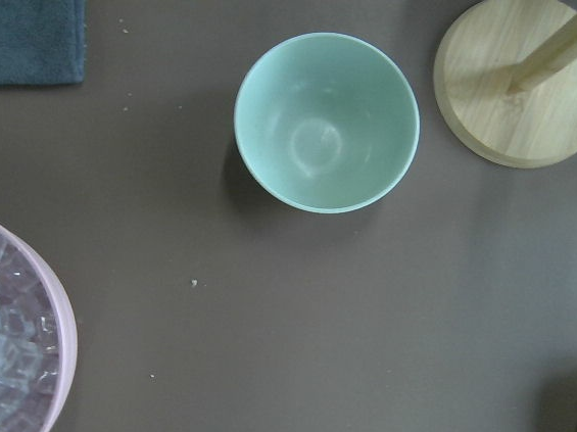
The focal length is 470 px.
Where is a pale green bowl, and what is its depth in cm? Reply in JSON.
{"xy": [327, 114], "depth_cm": 38.5}
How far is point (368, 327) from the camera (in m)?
0.385
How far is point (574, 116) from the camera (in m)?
0.391
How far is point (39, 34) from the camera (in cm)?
39.0
